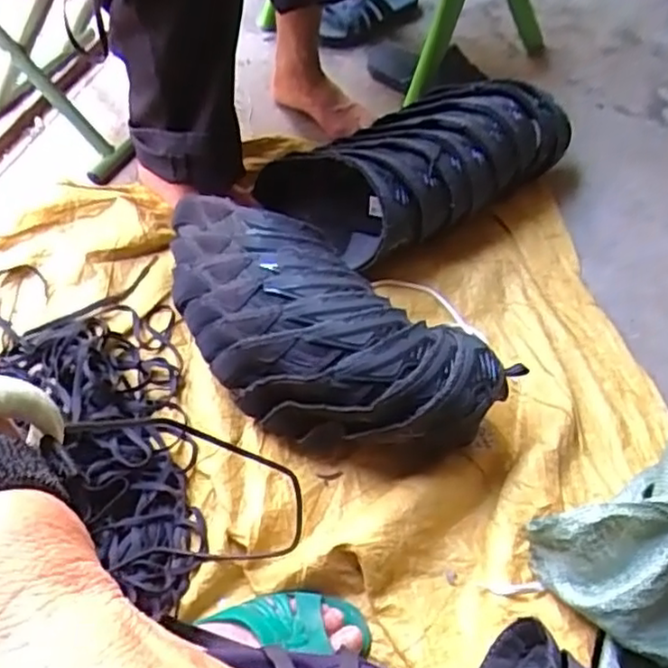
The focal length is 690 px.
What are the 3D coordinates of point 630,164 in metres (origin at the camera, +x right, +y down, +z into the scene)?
(0.479, -0.274, 1.114)

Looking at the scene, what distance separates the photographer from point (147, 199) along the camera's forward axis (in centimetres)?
96.2

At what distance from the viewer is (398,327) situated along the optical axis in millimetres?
699

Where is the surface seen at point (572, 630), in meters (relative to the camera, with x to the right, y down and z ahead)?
(0.224, 0.278, 0.646)

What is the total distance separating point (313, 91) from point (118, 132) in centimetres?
30.8

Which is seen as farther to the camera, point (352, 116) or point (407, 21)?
point (407, 21)

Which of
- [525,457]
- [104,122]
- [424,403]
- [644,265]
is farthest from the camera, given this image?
[104,122]

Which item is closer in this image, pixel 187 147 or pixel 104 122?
pixel 187 147

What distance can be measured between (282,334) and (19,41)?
1.864ft

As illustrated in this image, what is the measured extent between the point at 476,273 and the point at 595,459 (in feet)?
0.941

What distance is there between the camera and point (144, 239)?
2.971 feet

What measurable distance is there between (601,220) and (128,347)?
71.7 cm

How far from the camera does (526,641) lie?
0.636 m

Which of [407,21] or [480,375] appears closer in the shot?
[480,375]

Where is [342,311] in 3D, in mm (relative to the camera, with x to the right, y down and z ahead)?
(9, -22, 698)

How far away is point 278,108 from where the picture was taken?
1099 millimetres

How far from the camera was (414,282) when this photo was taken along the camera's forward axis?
0.904 meters

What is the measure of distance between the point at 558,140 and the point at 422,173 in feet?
0.907

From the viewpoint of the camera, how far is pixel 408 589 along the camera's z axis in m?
0.689

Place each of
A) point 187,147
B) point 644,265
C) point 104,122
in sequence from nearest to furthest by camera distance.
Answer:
1. point 187,147
2. point 644,265
3. point 104,122

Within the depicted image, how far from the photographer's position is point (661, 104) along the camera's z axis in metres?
1.181

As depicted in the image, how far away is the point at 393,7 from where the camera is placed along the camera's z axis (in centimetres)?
129.3

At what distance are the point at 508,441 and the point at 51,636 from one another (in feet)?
2.200
